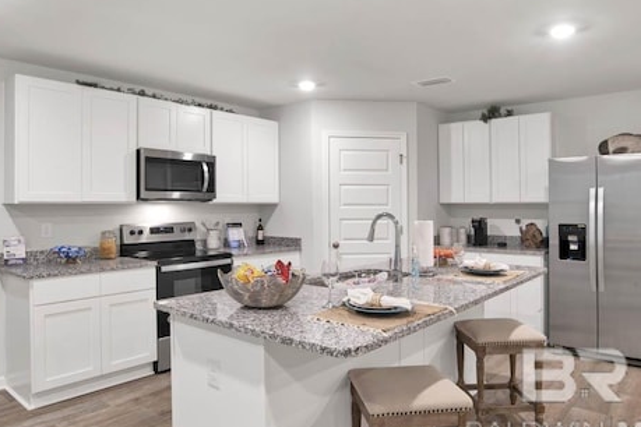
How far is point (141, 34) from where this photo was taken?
294 centimetres

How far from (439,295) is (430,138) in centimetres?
329

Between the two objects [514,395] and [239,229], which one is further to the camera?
[239,229]

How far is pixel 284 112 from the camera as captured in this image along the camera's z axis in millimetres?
5006

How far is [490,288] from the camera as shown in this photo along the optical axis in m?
2.38

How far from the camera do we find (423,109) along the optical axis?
5.10 meters

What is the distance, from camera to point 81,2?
2480 mm

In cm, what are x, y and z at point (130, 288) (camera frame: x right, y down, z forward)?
(-137, 54, 351)

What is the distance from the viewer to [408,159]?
4925 mm

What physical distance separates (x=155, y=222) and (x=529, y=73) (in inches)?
133

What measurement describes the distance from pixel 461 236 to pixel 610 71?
208 cm

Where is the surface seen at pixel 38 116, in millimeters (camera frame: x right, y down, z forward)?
(-1934, -665, 3312)

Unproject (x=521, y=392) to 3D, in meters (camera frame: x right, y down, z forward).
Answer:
(1.27, 1.13, 3.08)

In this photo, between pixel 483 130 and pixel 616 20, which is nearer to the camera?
pixel 616 20

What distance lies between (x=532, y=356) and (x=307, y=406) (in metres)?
2.60

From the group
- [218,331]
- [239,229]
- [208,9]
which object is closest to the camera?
[218,331]

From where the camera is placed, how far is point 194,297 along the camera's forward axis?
7.42ft

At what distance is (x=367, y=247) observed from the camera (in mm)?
4838

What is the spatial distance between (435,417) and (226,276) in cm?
97

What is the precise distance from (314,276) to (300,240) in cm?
199

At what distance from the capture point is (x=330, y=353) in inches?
57.5

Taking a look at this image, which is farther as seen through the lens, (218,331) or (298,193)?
(298,193)

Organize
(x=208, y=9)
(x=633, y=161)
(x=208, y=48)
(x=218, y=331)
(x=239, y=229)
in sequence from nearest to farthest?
(x=218, y=331), (x=208, y=9), (x=208, y=48), (x=633, y=161), (x=239, y=229)
